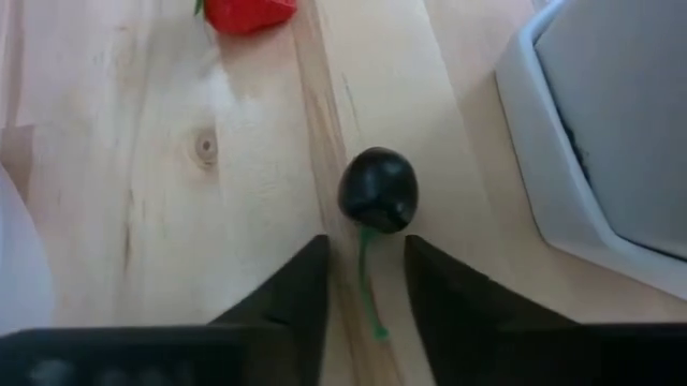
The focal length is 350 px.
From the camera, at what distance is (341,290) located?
3.99 inches

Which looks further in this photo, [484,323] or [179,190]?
[179,190]

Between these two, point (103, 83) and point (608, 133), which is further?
point (103, 83)

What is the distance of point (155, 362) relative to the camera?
36 millimetres

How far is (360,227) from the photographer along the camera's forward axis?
0.10 meters

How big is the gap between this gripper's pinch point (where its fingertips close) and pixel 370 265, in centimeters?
0.8

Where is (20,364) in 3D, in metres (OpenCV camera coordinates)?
(-0.033, 0.017, 0.035)

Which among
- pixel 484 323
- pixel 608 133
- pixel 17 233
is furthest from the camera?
pixel 17 233

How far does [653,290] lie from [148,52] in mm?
178

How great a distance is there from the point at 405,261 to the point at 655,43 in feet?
0.25

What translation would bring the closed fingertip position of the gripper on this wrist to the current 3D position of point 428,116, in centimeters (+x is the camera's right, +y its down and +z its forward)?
(1.7, -4.3, 0.4)

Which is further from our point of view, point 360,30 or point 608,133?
point 360,30

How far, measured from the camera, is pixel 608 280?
10.1 centimetres

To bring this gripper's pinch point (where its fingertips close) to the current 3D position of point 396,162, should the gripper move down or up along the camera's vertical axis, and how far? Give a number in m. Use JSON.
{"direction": "up", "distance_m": 0.027}

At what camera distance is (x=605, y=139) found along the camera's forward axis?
0.283ft

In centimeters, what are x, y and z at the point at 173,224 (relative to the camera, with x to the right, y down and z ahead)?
(-5.2, 1.0, 10.6)

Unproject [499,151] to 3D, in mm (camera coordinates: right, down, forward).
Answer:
(50, -13, 110)

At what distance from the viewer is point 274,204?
0.11 metres

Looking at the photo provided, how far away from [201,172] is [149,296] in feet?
0.13

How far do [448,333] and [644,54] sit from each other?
0.07 meters

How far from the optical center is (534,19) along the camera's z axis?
4.17 inches

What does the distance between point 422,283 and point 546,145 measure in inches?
2.14

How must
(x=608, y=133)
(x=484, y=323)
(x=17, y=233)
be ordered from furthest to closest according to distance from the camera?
(x=17, y=233), (x=608, y=133), (x=484, y=323)

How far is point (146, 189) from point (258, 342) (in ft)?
0.30

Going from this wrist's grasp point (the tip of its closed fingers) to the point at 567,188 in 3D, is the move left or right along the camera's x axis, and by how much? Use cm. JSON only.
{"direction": "right", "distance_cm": 5.1}

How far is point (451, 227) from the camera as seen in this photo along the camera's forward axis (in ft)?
0.34

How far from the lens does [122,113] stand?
0.12 meters
